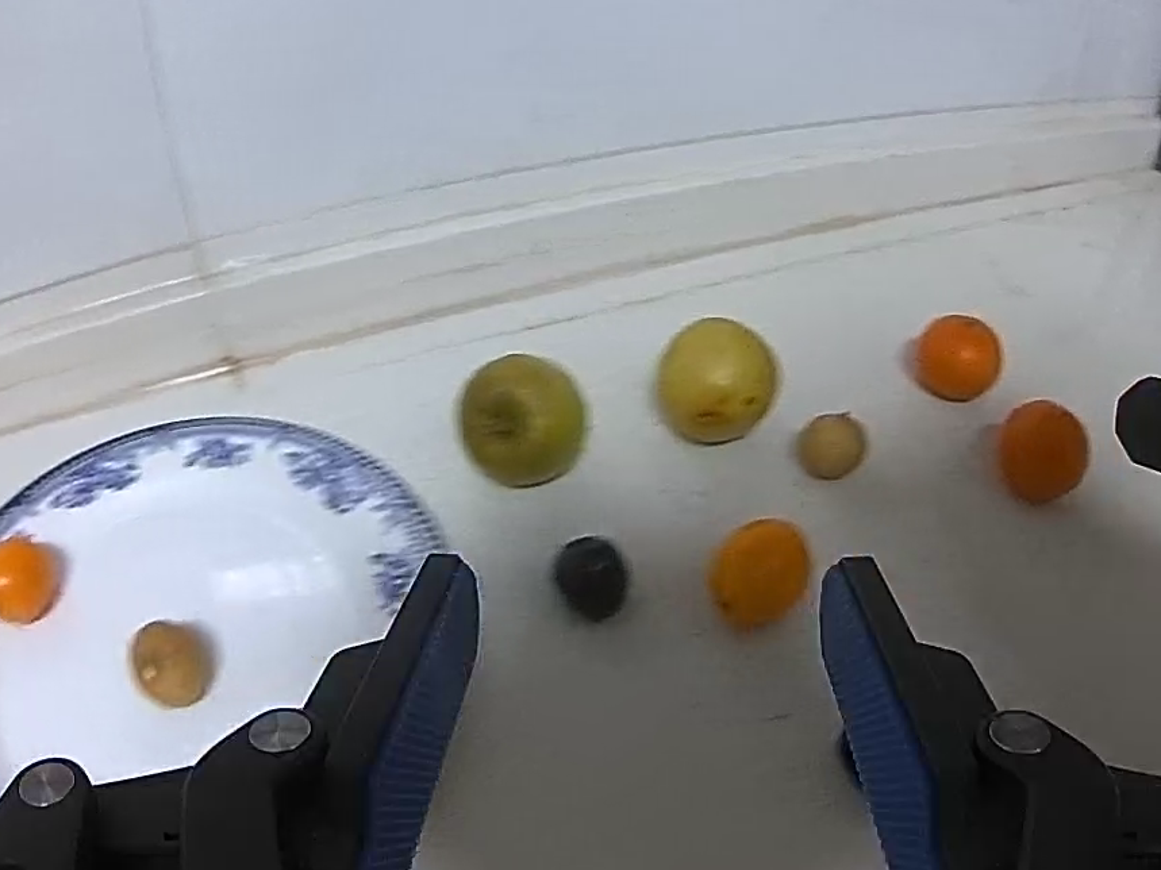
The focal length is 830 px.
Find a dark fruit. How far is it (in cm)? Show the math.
Position in the image: (592, 576)
Endpoints: (571, 541), (614, 616)
Size in pixels = √((614 - 571)² + (616 - 541)²) = 86 px
Actual size ≈ 2.8 cm
Distance from the camera = focal length · actual size / size in pixels = 830 · 2.8 / 86 = 27.0 cm
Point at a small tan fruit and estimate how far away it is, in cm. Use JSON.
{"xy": [831, 447], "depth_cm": 30.8}
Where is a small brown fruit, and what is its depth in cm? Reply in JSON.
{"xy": [173, 663], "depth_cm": 21.3}
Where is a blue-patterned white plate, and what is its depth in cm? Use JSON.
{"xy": [254, 495], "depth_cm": 29.2}
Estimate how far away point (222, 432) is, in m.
0.311
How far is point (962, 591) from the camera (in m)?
0.276
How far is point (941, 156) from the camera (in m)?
0.489
